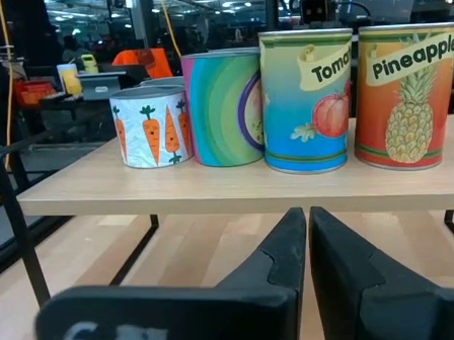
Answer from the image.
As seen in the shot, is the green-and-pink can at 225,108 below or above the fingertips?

In the shot, the green-and-pink can at 225,108 is above the fingertips.

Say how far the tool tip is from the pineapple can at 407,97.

14.7 cm from the fingertips.

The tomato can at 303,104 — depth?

Roughly 22.7 cm from the viewpoint.

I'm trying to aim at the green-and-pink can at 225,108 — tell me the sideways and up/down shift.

That's 4.7 cm to the left and 0.9 cm up.

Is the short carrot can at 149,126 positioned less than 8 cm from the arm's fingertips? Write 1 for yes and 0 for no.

0

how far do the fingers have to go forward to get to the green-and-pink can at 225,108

15.0 cm along the approach axis.

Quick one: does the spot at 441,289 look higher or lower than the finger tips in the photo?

In the photo, the spot at 441,289 appears lower than the finger tips.

